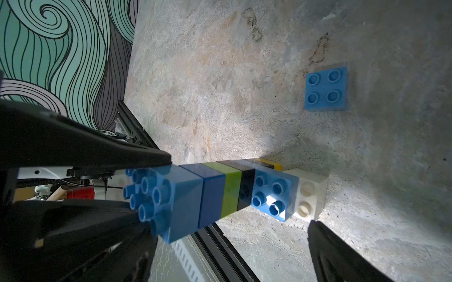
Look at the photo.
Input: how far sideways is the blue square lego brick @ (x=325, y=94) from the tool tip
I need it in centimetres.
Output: right: 7.9
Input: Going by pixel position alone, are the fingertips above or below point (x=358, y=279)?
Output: above
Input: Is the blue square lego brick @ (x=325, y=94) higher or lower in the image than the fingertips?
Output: higher
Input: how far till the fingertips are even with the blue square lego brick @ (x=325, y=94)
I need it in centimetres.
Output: 7.4
